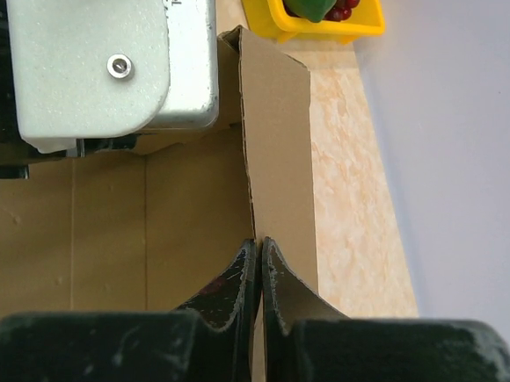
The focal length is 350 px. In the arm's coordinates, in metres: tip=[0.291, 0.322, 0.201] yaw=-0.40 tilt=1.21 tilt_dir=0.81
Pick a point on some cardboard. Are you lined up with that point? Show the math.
Cardboard: at (107, 231)
Where the gripper would land if lowered straight down: (114, 257)
Gap right in the image ≈ -0.007 m
Gap up in the image ≈ 0.020 m
Image right, in the arm's axes = (cos(yaw), sin(yaw)) = (cos(-0.40), sin(-0.40)) = (0.921, -0.389)
Image up, in the arm's axes = (-sin(yaw), cos(yaw)) = (0.389, 0.921)
Move = gap right · image right + gap up · image up = -0.007 · (0.921, -0.389) + 0.020 · (0.389, 0.921) = (0.001, 0.021) m
Goal = tip + move = (0.291, 0.322) + (0.001, 0.021) = (0.292, 0.343) m
Distance to move = √(0.001² + 0.021²) = 0.021 m
Lined up (within 0.02 m)? 0.021 ≥ 0.02, so no
